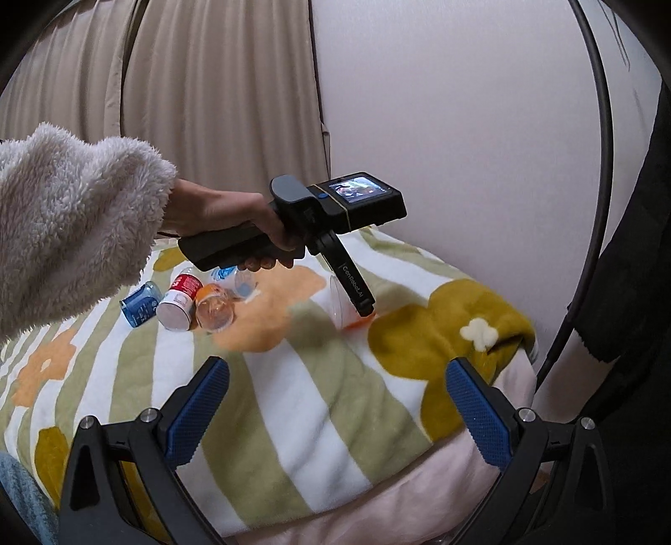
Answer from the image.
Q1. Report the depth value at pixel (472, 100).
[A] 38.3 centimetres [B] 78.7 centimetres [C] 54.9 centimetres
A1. A

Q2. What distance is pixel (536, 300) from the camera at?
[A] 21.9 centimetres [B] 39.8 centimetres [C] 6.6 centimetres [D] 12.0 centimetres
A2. B

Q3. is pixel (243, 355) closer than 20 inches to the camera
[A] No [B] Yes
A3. B

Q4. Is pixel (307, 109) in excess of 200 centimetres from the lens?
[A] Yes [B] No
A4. B

